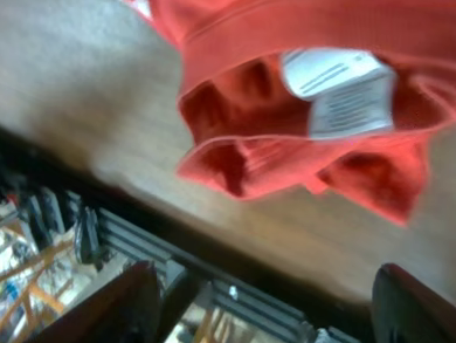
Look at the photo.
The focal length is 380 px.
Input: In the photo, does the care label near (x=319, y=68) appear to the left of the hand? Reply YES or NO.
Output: NO
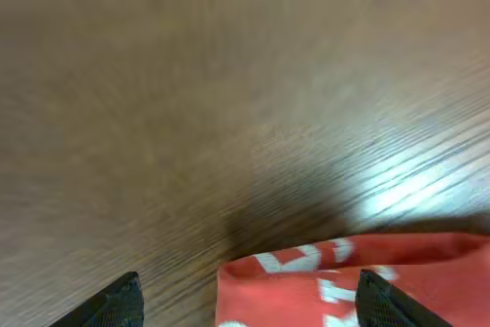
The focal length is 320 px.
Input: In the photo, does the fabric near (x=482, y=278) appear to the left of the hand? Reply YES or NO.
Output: NO
